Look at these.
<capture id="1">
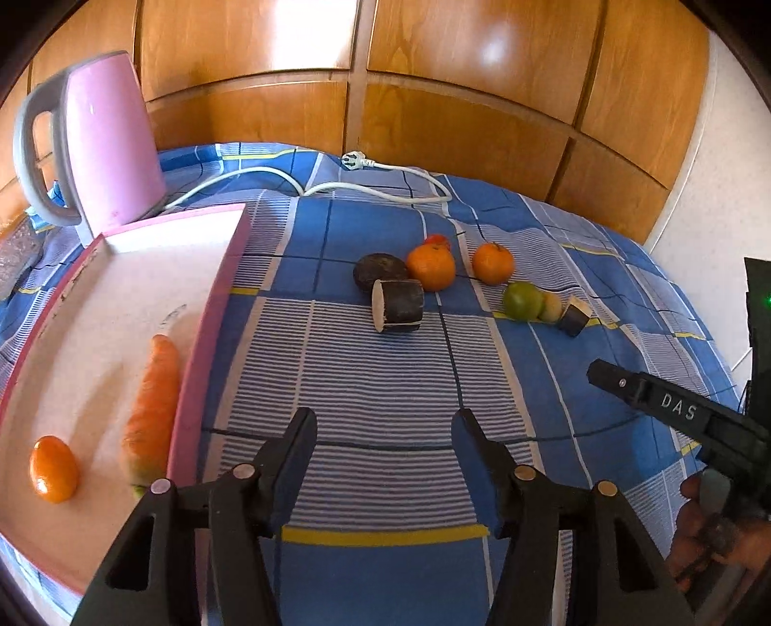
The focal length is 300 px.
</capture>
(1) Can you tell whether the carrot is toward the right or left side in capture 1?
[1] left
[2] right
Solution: 1
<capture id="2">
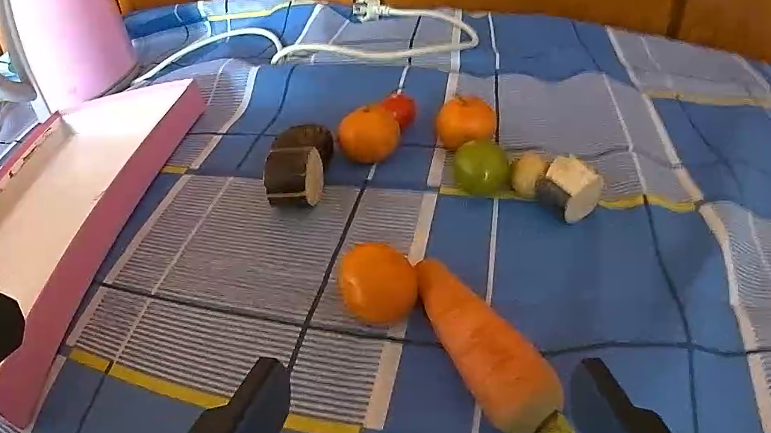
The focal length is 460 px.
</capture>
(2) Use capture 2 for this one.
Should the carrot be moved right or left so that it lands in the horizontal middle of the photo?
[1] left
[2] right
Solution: 1
